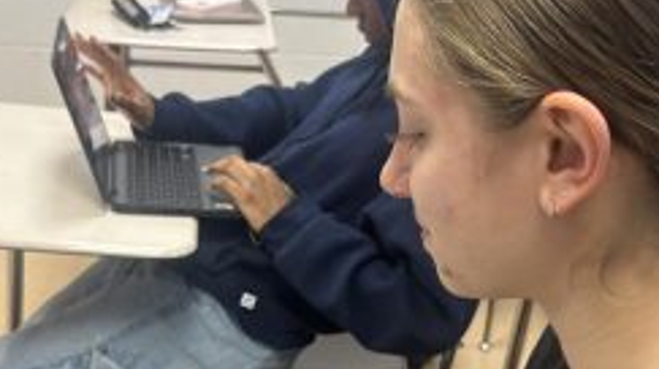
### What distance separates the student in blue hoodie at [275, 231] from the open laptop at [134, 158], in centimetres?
30.4 cm

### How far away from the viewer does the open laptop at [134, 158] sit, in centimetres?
206.2 cm

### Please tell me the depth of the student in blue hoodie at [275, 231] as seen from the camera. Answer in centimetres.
184.5 cm

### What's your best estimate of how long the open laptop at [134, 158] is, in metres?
0.285 m

